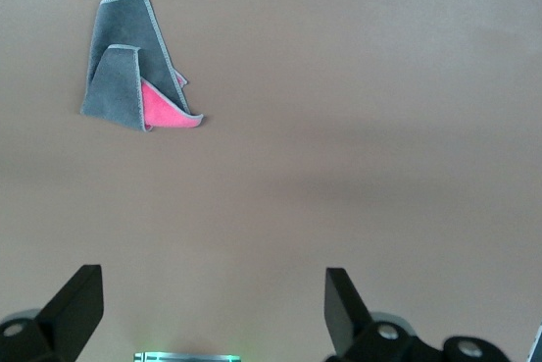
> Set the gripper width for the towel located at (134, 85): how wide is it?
My estimate is 12.8 centimetres.
